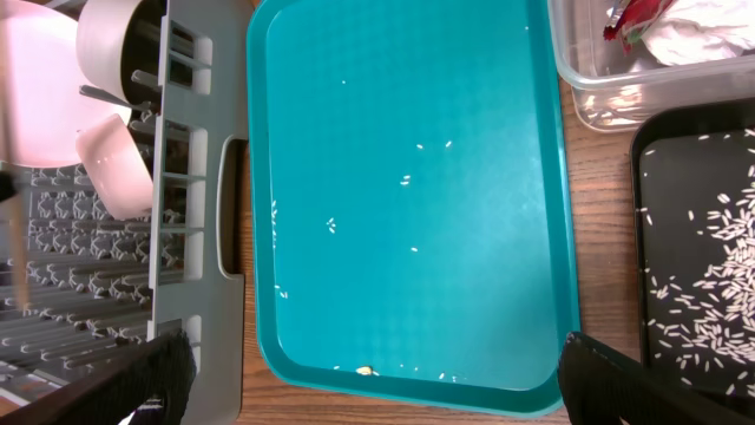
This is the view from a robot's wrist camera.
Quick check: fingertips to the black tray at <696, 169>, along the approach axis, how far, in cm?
About 16.8 centimetres.
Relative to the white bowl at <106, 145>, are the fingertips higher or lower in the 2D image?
The fingertips are lower in the 2D image.
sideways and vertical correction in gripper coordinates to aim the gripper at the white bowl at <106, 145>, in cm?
Shift 27.2 centimetres to the left and 2.8 centimetres down.
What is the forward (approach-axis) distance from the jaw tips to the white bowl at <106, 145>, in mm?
The white bowl at <106, 145>: 301 millimetres.
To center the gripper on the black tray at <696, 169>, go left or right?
Right, judging by the image.
